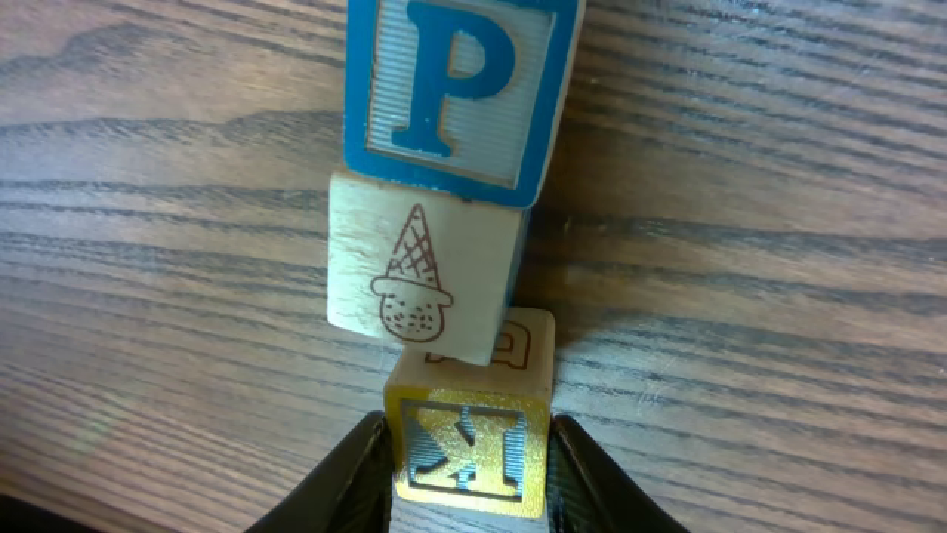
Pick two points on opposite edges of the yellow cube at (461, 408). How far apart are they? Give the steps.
Physical span ≈ 3.0 cm
Endpoints: (385, 404), (549, 414)
Span in the image = sqrt((549 - 385)^2 + (414 - 404)^2) = 164 px
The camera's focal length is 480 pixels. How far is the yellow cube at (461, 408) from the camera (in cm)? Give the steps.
Distance from the camera = focal length * physical span / span in the image = 480 * 3.0 / 164 = 8.8 cm
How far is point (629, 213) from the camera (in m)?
0.095
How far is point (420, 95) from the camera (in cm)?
6.5
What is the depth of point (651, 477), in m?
0.122
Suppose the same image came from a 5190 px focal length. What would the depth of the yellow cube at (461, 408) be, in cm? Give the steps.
Distance from the camera = focal length * physical span / span in the image = 5190 * 3.0 / 164 = 94.9 cm
